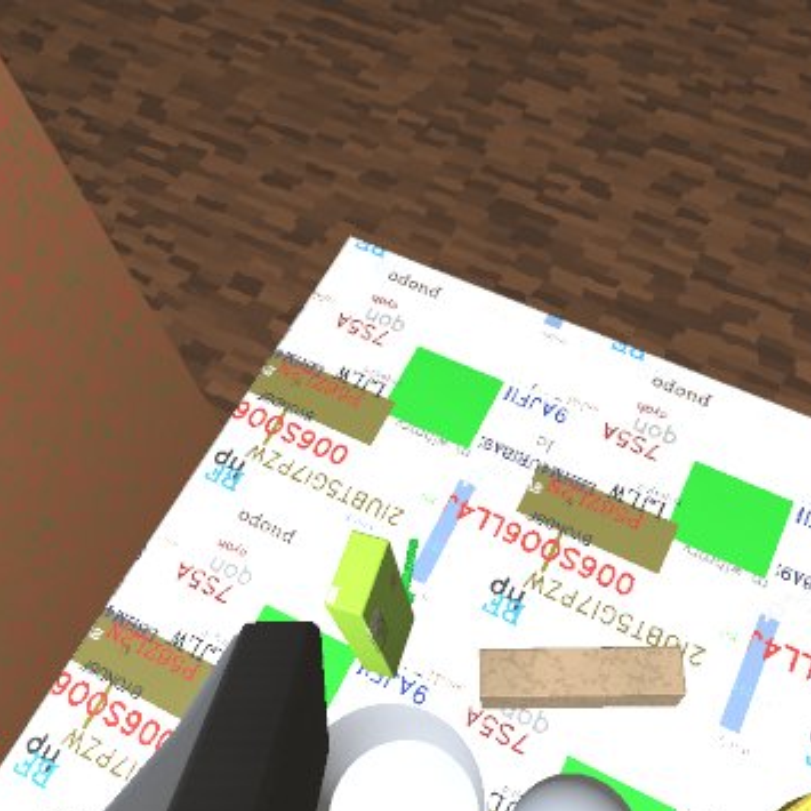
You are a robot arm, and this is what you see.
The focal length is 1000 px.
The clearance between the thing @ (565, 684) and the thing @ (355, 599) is 3.7cm.
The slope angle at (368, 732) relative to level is 85 deg.
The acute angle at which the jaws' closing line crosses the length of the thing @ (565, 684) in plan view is 0 deg.
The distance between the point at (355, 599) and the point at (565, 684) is 11.9cm.
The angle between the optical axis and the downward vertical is 28 deg.
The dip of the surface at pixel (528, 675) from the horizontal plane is 0 deg.
